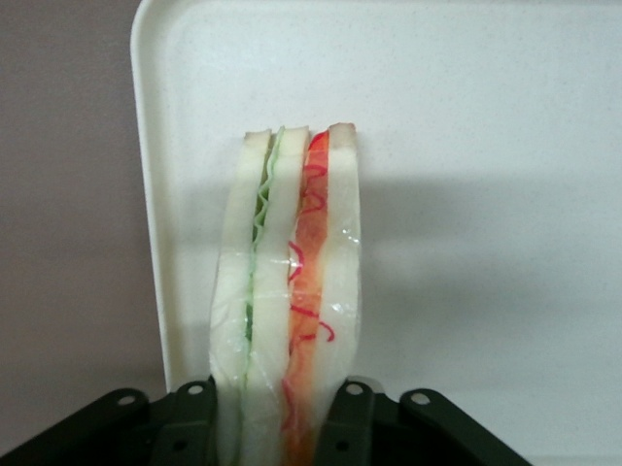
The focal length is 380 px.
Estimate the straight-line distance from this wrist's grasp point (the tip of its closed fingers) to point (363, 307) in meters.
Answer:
0.052

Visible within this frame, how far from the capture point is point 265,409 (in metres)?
0.105

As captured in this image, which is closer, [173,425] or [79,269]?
[173,425]

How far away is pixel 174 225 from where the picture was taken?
0.182m

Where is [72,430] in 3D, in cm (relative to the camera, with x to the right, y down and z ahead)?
(-6.2, 5.0, 9.7)

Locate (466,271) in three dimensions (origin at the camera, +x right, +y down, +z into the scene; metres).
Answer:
(0.077, 0.017, 0.191)

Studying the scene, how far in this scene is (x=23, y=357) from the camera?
20.3cm

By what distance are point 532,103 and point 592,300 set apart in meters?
0.109

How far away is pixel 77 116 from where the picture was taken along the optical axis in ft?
0.564

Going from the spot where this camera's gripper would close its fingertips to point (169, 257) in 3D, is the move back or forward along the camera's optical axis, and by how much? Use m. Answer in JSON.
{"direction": "forward", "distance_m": 0.022}

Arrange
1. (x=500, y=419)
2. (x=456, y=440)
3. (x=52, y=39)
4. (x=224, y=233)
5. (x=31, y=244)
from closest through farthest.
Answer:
(x=456, y=440) → (x=224, y=233) → (x=52, y=39) → (x=31, y=244) → (x=500, y=419)

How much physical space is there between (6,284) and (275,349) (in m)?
0.168

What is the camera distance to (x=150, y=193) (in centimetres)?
17.3

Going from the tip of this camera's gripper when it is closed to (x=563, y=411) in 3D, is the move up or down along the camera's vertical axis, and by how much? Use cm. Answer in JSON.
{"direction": "down", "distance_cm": 4.7}

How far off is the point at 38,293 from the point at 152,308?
5.8 cm

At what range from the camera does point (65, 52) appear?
0.541 feet

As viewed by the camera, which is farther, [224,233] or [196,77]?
[196,77]

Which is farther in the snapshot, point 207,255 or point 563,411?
point 563,411

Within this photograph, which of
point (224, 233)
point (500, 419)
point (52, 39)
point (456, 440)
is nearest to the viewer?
point (456, 440)

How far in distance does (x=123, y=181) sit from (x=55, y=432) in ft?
0.381

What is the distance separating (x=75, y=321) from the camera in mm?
198

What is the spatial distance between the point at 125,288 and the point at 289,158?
0.115 metres

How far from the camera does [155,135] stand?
0.170m

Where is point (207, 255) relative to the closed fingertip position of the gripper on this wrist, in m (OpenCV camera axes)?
(-0.040, -0.044, 0.022)

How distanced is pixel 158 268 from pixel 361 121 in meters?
0.118

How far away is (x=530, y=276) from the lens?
193 mm

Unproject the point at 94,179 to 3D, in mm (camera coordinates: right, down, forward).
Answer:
(-105, -28, 179)
